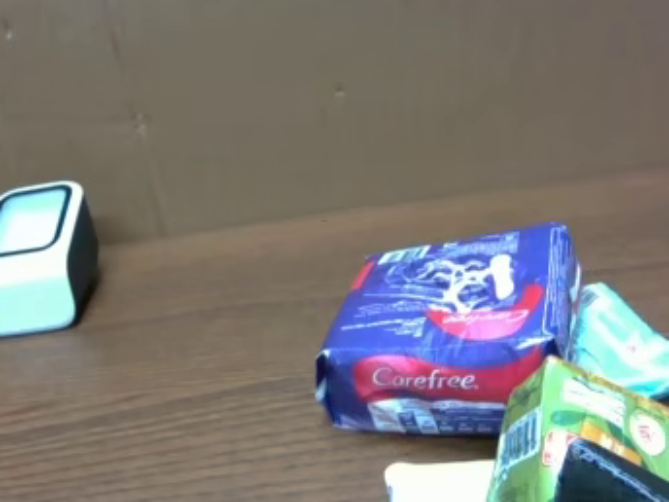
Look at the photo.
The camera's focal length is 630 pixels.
What displacement of the purple Carefree pack at (x=450, y=325), in camera-frame left/right, up/down and forward/back, would make it coincide with the teal packet at (x=623, y=351)? 0.098m right, 0.016m down, 0.018m forward
Is the purple Carefree pack over 0.2m wide? Reply YES or NO. NO
